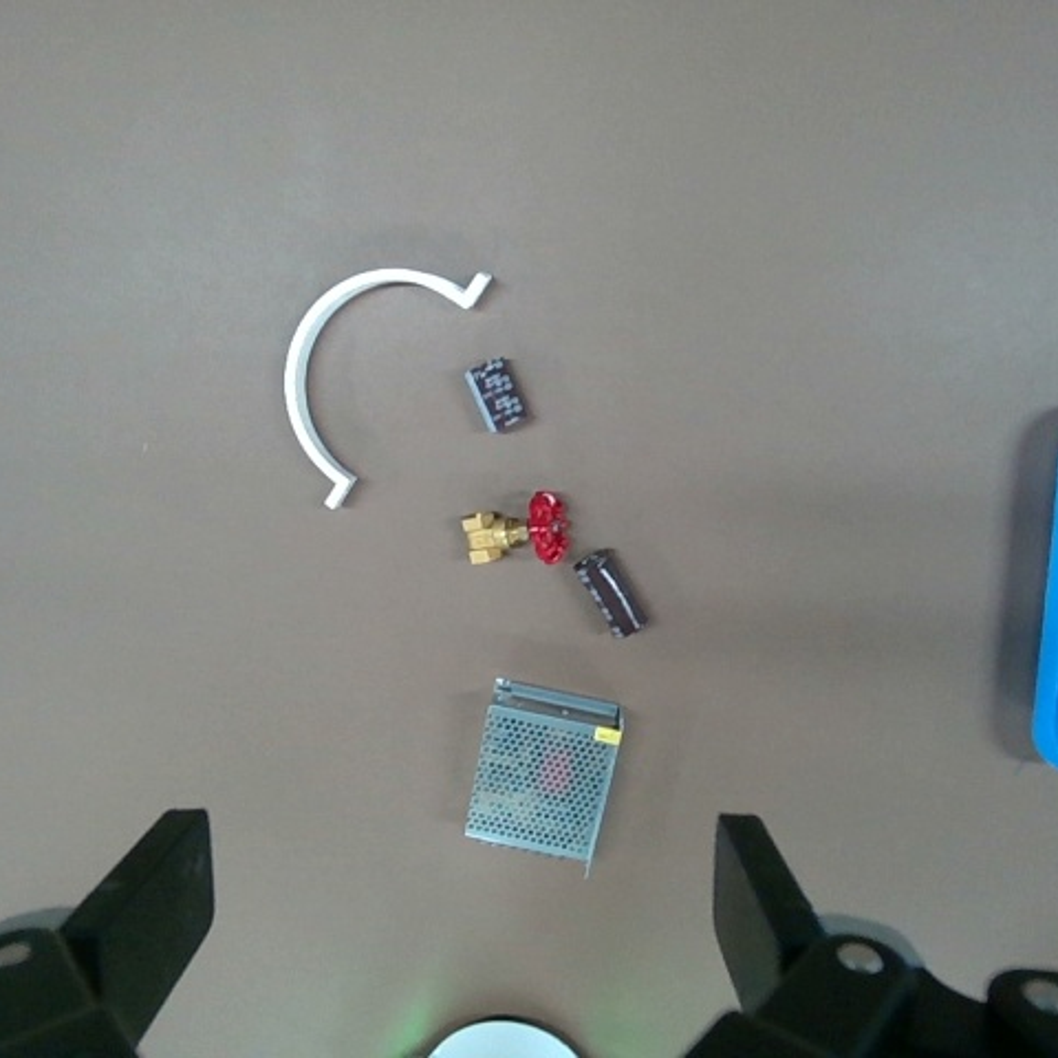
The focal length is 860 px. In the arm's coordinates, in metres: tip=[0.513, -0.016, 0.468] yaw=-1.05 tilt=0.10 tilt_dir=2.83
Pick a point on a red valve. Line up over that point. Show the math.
Red valve: at (545, 508)
Spot straight below the gripper: (549, 530)
Error right in the picture ≈ -0.002 m
Error up in the picture ≈ 0.014 m
Picture right, in the arm's axes = (cos(yaw), sin(yaw)) = (cos(-1.05), sin(-1.05)) = (0.498, -0.867)
Picture up, in the arm's axes = (-sin(yaw), cos(yaw)) = (0.867, 0.498)
Move = error right * picture right + error up * picture up = -0.002 * (0.498, -0.867) + 0.014 * (0.867, 0.498) = (0.011, 0.009) m
Target = tip + move = (0.513, -0.016) + (0.011, 0.009) = (0.524, -0.007) m
Length of the move = sqrt(0.011^2 + 0.009^2) = 0.014 m
Lined up already (within 0.02 m)? 0.014 < 0.02, so yes
